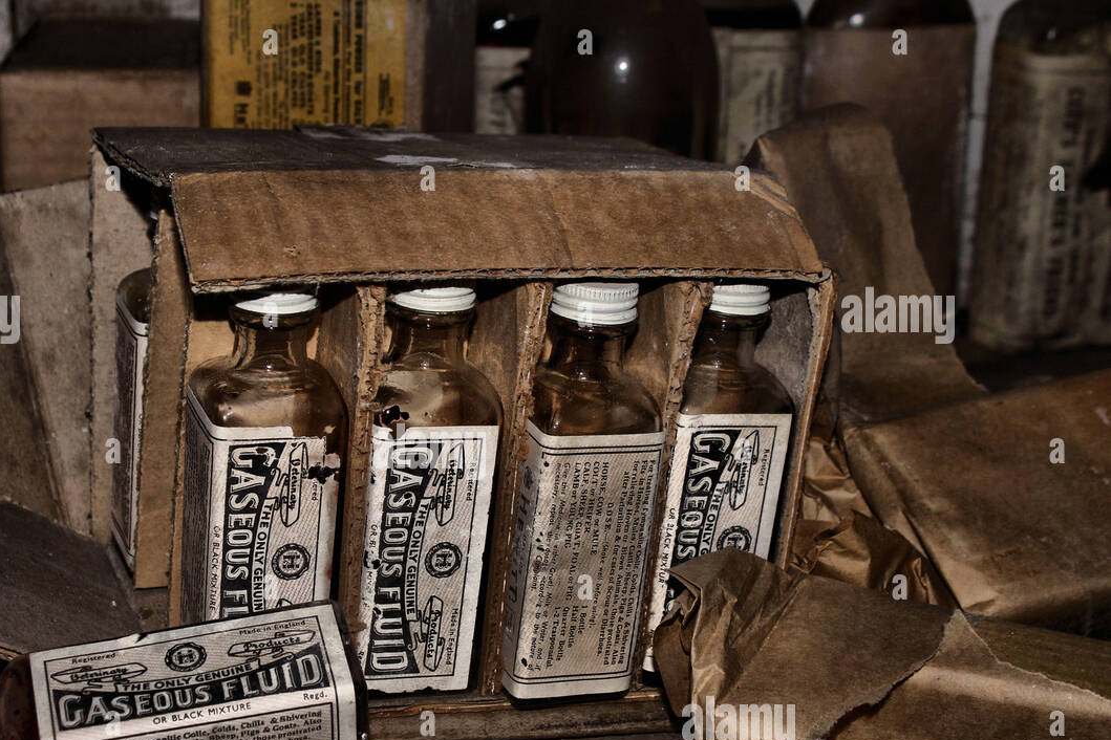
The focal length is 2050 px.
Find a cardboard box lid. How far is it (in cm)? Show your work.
Pixel: (460, 216)
Endpoints: (110, 161), (803, 226)
Size in the image = sqrt((803 - 110)^2 + (226 - 161)^2) = 696 px
True size ≈ 24.0 cm
Depth = focal length * true size / size in the image = 2050 * 24.0 / 696 = 70.7 cm
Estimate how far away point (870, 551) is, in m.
0.80
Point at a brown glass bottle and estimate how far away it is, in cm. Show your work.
Pixel: (583, 503)
Endpoints: (563, 695), (604, 282)
Size in the image = sqrt((604 - 563)^2 + (695 - 282)^2) = 415 px
True size ≈ 14.8 cm
Depth = focal length * true size / size in the image = 2050 * 14.8 / 415 = 73.1 cm
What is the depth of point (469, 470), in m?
0.72
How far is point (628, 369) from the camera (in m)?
0.75
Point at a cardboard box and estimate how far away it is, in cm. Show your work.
Pixel: (436, 239)
Endpoints: (92, 299), (829, 321)
Size in the image = sqrt((829 - 92)^2 + (321 - 299)^2) = 737 px
True size ≈ 25.8 cm
Depth = focal length * true size / size in the image = 2050 * 25.8 / 737 = 71.8 cm
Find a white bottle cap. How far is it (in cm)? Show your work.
Pixel: (597, 303)
Endpoints: (552, 302), (637, 304)
Size in the image = sqrt((637 - 552)^2 + (304 - 302)^2) = 85 px
True size ≈ 2.9 cm
Depth = focal length * true size / size in the image = 2050 * 2.9 / 85 = 69.9 cm
